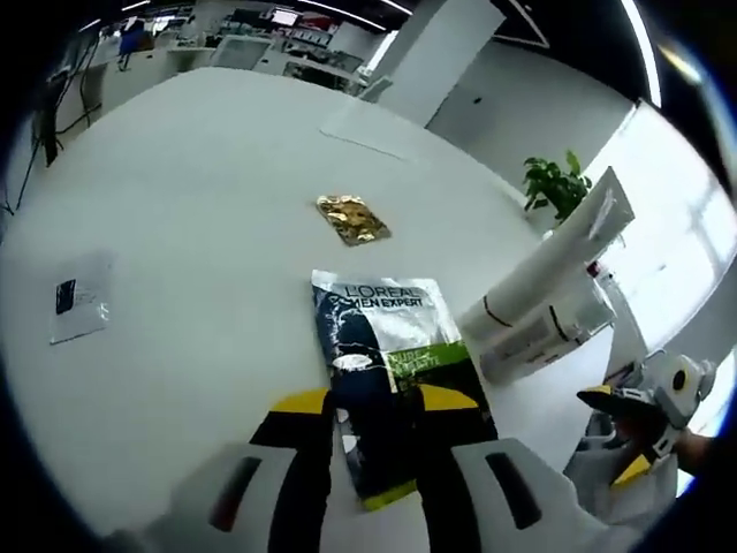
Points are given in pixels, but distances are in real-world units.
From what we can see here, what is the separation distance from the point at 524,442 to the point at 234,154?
0.43 meters

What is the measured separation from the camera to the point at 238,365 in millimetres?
112

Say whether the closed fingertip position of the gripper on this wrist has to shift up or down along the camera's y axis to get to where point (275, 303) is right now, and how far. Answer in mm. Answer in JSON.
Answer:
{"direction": "up", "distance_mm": 33}

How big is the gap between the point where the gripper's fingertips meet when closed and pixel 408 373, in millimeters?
41

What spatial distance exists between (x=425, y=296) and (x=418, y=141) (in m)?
0.65

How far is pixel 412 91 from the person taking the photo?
2.17 m

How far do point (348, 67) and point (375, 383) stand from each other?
3839mm

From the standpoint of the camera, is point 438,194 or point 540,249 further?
point 438,194

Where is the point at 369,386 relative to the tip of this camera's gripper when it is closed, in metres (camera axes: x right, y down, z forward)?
(0.000, 0.016, 0.012)

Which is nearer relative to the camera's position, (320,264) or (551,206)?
(320,264)

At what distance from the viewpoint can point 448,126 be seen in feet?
9.52

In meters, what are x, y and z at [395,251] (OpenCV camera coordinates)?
(0.022, -0.024, 0.238)

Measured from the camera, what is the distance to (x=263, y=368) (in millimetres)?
118

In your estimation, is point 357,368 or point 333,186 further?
point 333,186

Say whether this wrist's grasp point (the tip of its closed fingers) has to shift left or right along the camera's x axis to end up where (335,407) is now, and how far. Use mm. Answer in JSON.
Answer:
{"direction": "left", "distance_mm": 18}

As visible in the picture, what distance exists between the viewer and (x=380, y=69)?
2.15 meters

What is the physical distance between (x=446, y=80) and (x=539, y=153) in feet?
4.48

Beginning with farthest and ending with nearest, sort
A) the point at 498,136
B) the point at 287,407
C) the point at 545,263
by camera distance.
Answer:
the point at 498,136 > the point at 545,263 > the point at 287,407

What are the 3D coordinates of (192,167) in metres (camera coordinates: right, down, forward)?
(-0.183, -0.110, 0.179)

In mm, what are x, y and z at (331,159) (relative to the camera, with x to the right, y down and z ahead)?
(-58, -161, 306)

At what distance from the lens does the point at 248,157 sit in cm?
22.8

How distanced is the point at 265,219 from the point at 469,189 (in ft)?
1.76

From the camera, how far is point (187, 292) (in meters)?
0.12

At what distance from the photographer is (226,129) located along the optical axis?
24.7 cm

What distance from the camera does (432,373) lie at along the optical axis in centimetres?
16.0

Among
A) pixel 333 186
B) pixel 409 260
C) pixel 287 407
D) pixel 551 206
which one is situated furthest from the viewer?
pixel 551 206

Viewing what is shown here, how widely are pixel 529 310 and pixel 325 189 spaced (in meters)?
0.23
